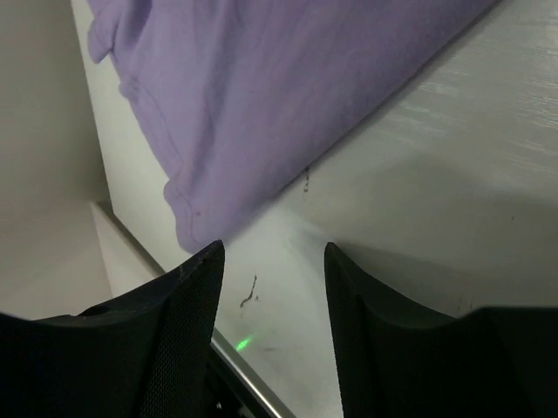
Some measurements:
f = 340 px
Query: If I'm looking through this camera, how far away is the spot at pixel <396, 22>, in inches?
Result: 3.9 in
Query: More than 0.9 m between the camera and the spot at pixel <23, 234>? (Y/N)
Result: N
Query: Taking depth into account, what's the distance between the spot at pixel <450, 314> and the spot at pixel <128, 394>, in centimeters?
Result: 9.8 cm
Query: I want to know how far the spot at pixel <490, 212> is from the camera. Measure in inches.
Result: 3.7 in
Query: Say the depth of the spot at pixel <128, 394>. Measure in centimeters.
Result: 6.5 cm
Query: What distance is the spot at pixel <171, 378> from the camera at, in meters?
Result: 0.083 m
